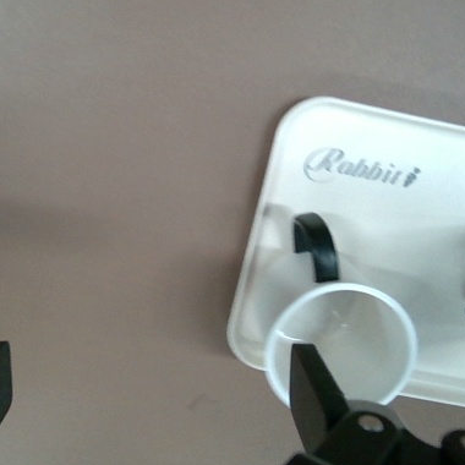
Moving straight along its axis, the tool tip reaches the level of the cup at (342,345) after 20.6cm.
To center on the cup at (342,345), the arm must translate right.
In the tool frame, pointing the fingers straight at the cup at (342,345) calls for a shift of 13.9cm to the right and 8.0cm down.
